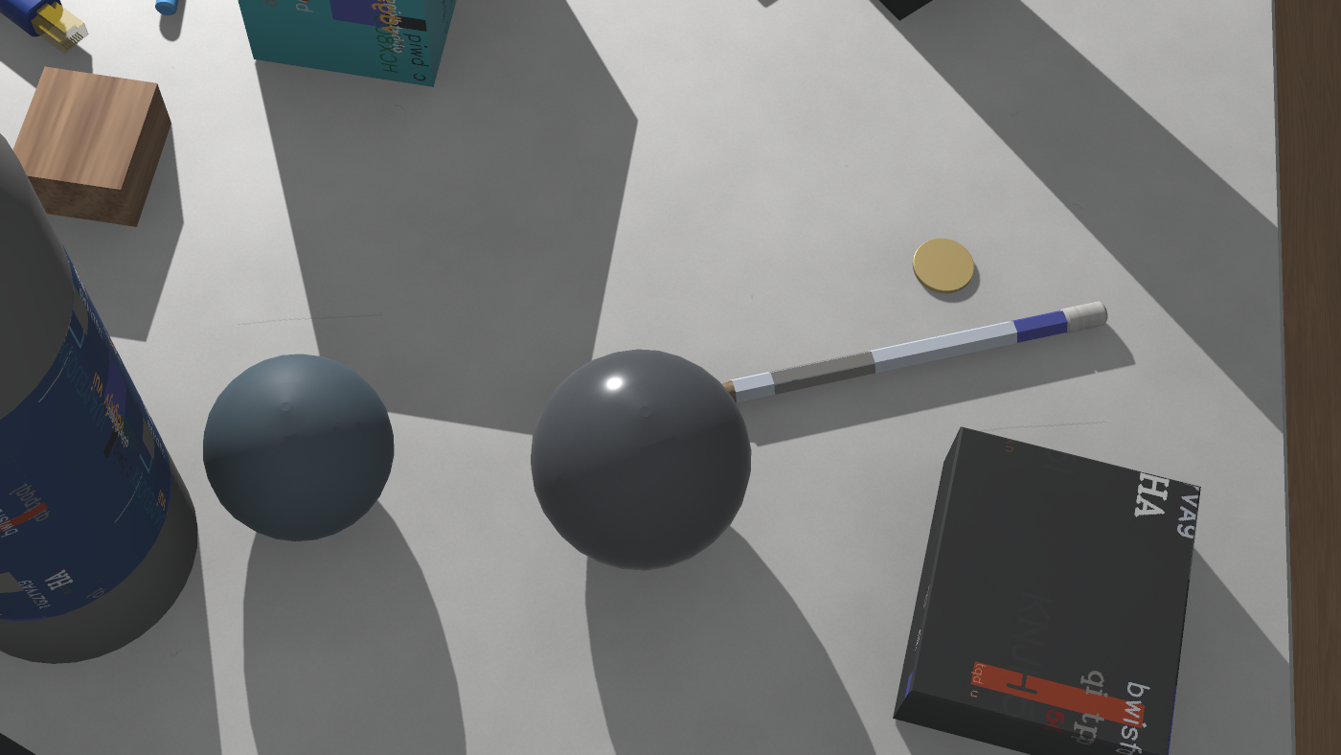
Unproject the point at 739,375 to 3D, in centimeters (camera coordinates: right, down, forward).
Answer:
(2.3, -0.1, 57.0)

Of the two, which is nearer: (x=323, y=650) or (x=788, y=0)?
(x=323, y=650)

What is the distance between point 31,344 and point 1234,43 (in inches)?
18.01

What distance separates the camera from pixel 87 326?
41.2 cm

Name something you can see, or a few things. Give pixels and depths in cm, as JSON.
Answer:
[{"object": "ball", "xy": [641, 459], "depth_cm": 48.4}, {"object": "coin", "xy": [943, 265], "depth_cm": 59.0}]

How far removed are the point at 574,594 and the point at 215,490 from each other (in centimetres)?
11.3

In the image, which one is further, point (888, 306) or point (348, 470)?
point (888, 306)

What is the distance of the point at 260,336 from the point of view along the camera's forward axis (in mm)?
567

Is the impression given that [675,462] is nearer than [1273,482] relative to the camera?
Yes

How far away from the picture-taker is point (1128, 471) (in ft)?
1.74

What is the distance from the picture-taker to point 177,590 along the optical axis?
0.52 meters

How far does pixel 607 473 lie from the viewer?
48.5cm

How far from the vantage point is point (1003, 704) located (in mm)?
493

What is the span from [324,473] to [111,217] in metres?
0.15

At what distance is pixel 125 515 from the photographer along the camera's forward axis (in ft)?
1.52

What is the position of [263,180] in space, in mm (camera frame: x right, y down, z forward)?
(-141, -68, 594)

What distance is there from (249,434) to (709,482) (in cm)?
13.3

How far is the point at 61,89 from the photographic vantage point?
1.899ft
